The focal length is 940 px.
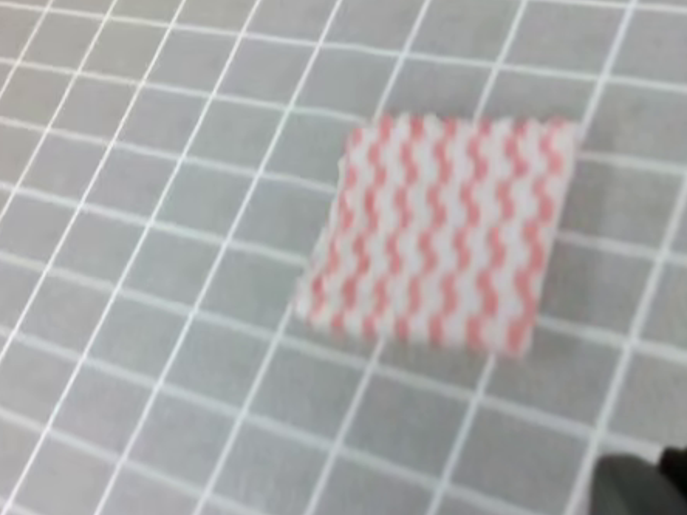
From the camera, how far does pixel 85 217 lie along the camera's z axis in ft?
1.570

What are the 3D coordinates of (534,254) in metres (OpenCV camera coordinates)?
(0.077, -0.001, 0.388)

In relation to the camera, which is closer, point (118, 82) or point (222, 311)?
point (222, 311)

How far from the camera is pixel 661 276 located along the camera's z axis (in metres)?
0.371

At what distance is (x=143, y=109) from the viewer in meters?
0.499

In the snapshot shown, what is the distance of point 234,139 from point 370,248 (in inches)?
3.95

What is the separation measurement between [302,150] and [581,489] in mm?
203

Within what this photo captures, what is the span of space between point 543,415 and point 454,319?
0.053 m

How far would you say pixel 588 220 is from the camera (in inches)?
15.37

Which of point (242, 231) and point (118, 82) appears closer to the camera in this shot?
point (242, 231)

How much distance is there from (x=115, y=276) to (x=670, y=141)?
25.6 centimetres

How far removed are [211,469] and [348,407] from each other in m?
0.065

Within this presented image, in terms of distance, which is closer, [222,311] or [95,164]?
[222,311]

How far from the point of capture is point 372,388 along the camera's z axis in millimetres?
387

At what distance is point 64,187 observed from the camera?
49.2cm

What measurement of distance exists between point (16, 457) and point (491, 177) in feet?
0.822

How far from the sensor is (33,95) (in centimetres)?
53.2

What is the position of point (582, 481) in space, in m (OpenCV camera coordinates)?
(0.087, 0.082, 0.345)

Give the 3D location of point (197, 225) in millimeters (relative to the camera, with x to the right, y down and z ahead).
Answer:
(-71, -16, 454)

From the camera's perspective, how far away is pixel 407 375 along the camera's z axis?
15.13 inches

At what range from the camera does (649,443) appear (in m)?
0.344
